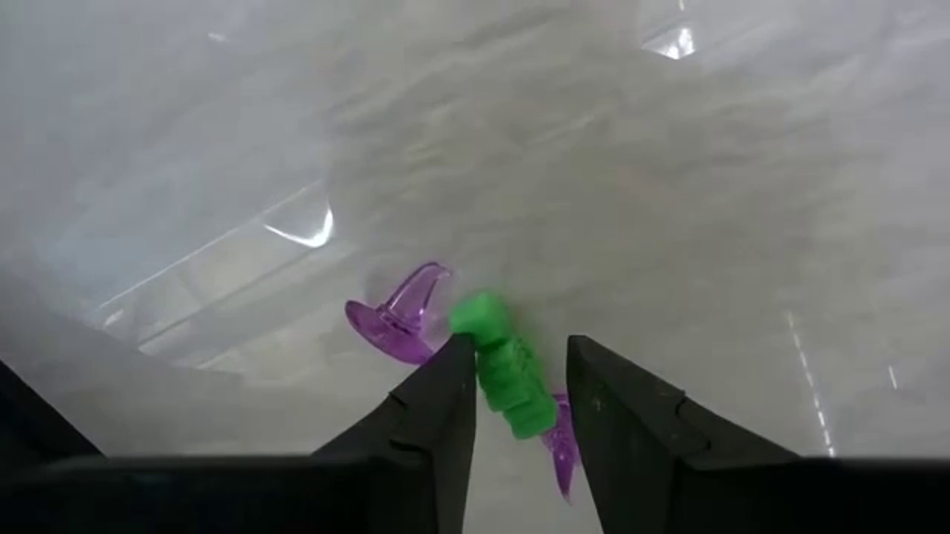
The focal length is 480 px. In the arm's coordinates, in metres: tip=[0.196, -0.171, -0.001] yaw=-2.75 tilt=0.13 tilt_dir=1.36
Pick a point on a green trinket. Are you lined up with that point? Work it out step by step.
Green trinket: at (500, 373)
Spot straight below the gripper: (523, 355)
Error right in the image ~ -0.005 m
Error up in the image ~ -0.002 m
Image right, in the arm's axes = (cos(yaw), sin(yaw)) = (cos(-2.75), sin(-2.75)) = (-0.924, -0.382)
Image up, in the arm's axes = (-sin(yaw), cos(yaw)) = (0.382, -0.924)
Move = error right * image right + error up * image up = -0.005 * (-0.924, -0.382) + (-0.002) * (0.382, -0.924) = (0.004, 0.004) m
Goal = tip + move = (0.196, -0.171) + (0.004, 0.004) = (0.200, -0.167) m
Distance to move = sqrt(0.004**2 + 0.004**2) = 0.006 m
Lined up (within 0.02 m)? 0.006 < 0.02, so yes
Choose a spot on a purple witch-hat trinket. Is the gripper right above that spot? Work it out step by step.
Purple witch-hat trinket: at (398, 315)
Spot straight below the gripper: (523, 355)
Error right in the image ~ -0.031 m
Error up in the image ~ 0.004 m
Image right, in the arm's axes = (cos(yaw), sin(yaw)) = (cos(-2.75), sin(-2.75)) = (-0.924, -0.382)
Image up, in the arm's axes = (-sin(yaw), cos(yaw)) = (0.382, -0.924)
Move = error right * image right + error up * image up = -0.031 * (-0.924, -0.382) + 0.004 * (0.382, -0.924) = (0.030, 0.008) m
Goal = tip + move = (0.196, -0.171) + (0.030, 0.008) = (0.226, -0.163) m
Distance to move = sqrt(0.030**2 + 0.008**2) = 0.031 m
Lined up (within 0.02 m)? 0.031 >= 0.02, so no
